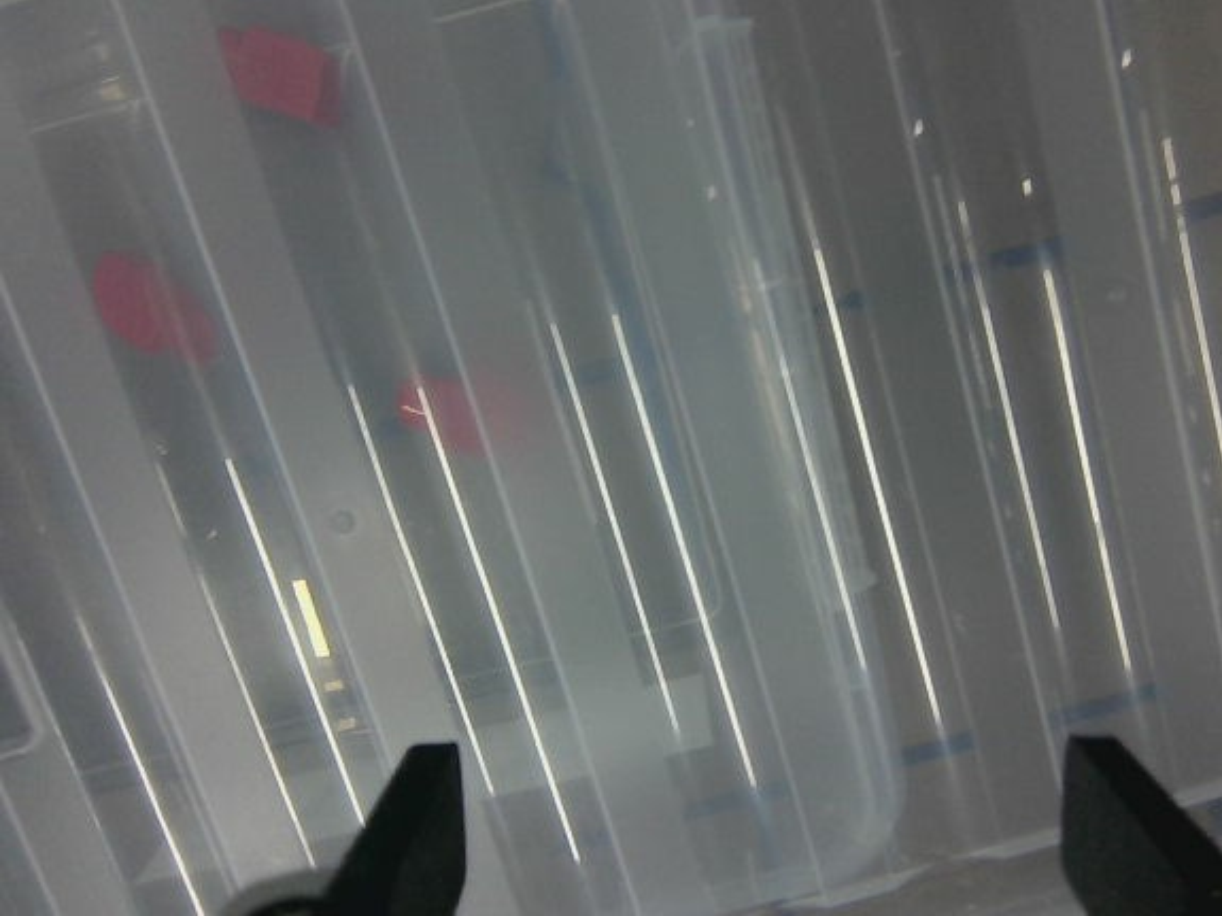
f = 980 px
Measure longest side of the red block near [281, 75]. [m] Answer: Roughly 0.034 metres at its longest.
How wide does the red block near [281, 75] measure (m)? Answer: Roughly 0.022 metres.
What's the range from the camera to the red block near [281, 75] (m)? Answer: I'd say 0.281 metres.
